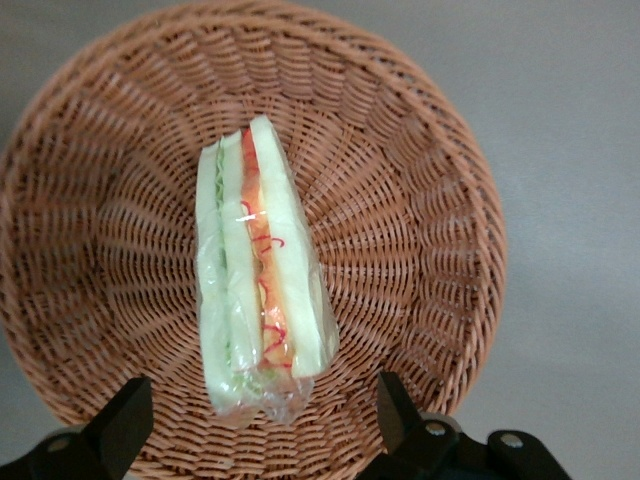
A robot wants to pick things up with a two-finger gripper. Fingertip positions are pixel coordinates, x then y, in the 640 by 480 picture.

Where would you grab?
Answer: [[174, 323], [351, 312]]

